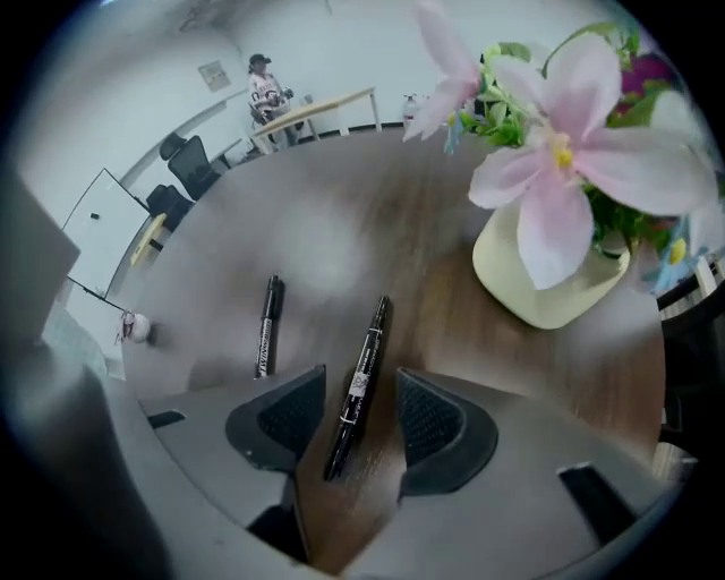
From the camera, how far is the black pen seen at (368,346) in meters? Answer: Approx. 0.120 m
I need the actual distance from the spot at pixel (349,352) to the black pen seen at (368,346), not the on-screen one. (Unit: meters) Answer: Approx. 0.017 m
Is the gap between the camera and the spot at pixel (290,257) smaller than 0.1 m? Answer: No
